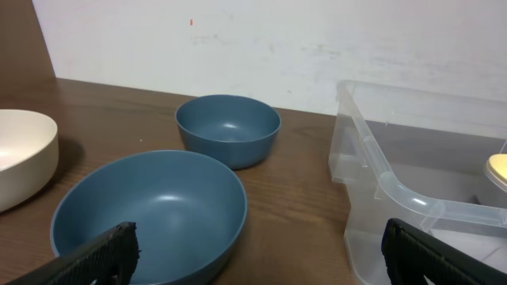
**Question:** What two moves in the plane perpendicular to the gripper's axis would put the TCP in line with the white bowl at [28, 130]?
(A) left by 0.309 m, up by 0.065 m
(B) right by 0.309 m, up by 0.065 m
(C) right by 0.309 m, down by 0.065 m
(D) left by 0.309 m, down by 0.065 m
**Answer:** D

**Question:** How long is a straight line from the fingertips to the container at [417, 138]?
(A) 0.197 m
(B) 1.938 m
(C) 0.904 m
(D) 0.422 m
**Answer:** D

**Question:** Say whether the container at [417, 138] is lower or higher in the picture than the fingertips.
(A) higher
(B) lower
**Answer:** A

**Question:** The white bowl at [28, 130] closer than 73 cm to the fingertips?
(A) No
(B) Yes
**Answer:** B

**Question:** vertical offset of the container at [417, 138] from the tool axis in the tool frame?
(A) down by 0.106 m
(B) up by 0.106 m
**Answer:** A

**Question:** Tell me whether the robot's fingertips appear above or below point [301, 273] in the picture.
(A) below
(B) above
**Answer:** B

